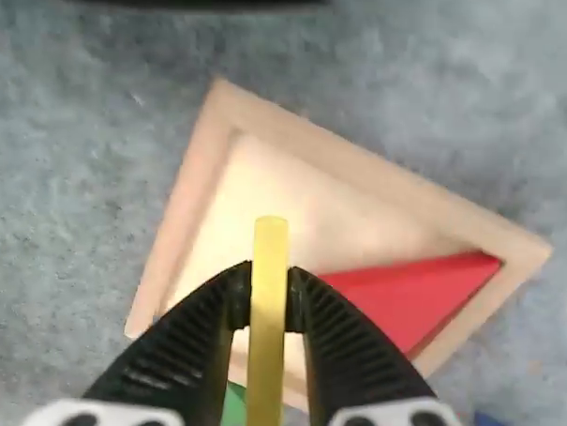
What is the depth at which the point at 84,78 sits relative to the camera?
5.65 inches

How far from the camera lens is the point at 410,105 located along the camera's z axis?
0.131 m

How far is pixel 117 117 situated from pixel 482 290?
14.4 centimetres

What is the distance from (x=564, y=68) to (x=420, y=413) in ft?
0.345

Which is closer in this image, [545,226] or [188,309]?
[188,309]

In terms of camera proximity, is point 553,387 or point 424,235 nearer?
point 424,235

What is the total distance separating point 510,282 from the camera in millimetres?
152

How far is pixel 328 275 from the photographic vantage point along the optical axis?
0.166 m

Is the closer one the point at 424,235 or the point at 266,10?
the point at 266,10

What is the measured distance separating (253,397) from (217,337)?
0.028 meters

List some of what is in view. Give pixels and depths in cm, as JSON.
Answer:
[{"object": "red triangle", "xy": [409, 295], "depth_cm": 15.7}]

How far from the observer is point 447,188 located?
0.143m

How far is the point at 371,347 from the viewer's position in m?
0.094

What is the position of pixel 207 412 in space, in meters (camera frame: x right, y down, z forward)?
(-0.015, 0.039, 0.083)

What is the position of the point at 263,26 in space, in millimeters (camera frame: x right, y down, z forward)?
(-6, -56, 127)

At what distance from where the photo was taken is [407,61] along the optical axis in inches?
4.93

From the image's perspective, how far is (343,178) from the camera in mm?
146

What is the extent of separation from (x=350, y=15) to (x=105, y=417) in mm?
115
